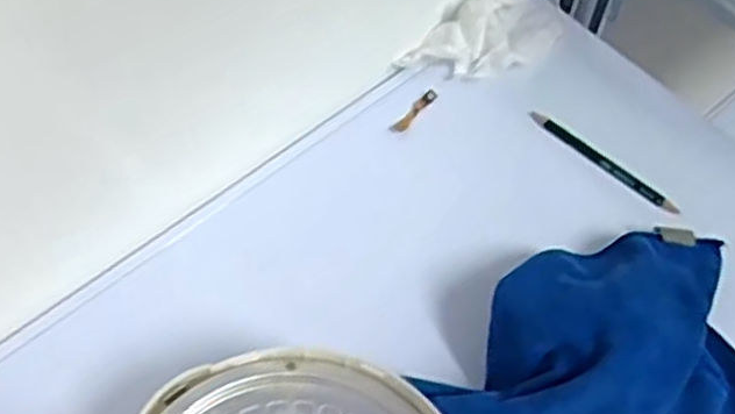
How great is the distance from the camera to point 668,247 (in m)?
0.585

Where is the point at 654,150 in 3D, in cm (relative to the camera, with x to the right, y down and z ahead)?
(24.7, -4.8, 74.1)

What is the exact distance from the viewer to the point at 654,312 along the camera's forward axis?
516mm

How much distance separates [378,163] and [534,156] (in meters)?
0.121

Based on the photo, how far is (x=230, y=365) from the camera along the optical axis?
48.9 cm

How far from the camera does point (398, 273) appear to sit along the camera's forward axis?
23.27 inches

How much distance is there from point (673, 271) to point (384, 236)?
0.197 metres

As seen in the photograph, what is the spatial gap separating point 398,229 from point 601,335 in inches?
6.80

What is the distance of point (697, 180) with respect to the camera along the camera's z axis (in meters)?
0.728

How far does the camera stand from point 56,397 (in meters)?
0.540

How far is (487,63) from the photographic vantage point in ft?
2.245

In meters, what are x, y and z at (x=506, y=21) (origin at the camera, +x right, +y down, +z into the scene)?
(0.114, -0.151, 0.711)

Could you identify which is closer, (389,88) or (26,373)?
(26,373)

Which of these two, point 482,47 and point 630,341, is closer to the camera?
point 630,341

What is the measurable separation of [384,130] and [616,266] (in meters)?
0.202

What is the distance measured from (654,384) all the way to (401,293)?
7.05 inches

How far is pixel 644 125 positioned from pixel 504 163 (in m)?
0.161

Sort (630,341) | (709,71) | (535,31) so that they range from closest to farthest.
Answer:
(630,341) < (535,31) < (709,71)

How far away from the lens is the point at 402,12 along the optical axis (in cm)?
78.4

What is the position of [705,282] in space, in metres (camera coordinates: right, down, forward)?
(0.228, 0.051, 0.576)

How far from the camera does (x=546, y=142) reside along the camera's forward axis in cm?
65.7

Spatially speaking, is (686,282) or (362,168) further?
(362,168)

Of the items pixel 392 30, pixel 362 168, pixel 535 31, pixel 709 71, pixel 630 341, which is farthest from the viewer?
pixel 709 71
